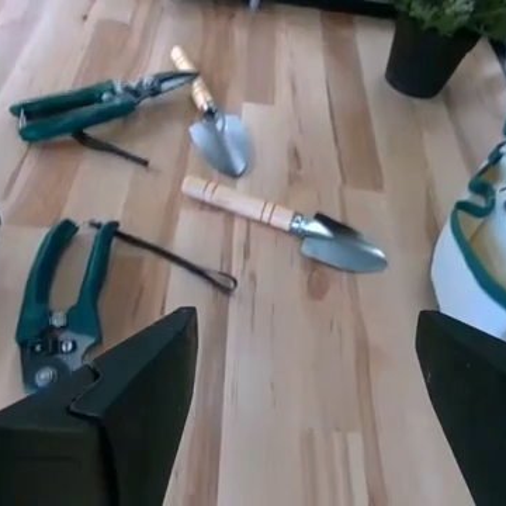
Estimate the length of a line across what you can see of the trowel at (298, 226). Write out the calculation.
Physical size ≈ 16.2 cm
Endpoints: (206, 180), (384, 269)
Apparent size = √((384 - 206)² + (269 - 180)²) = 199 px
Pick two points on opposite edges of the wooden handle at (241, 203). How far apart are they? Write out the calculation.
Physical size ≈ 9.3 cm
Endpoints: (183, 183), (290, 220)
Apparent size = √((290 - 183)² + (220 - 183)²) = 113 px
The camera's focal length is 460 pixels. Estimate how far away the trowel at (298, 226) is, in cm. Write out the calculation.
Distance = focal length · physical size / apparent size = 460 · 16.2 / 199 = 37.4 cm
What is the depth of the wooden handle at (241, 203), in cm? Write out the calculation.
Distance = focal length · physical size / apparent size = 460 · 9.3 / 113 = 37.9 cm
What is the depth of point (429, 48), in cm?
45.8
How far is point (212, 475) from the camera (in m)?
0.263
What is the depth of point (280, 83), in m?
0.488
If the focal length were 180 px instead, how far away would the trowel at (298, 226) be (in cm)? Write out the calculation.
Distance = focal length · physical size / apparent size = 180 · 16.2 / 199 = 14.7 cm
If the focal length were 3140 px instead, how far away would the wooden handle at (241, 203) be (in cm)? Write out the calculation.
Distance = focal length · physical size / apparent size = 3140 · 9.3 / 113 = 258.4 cm
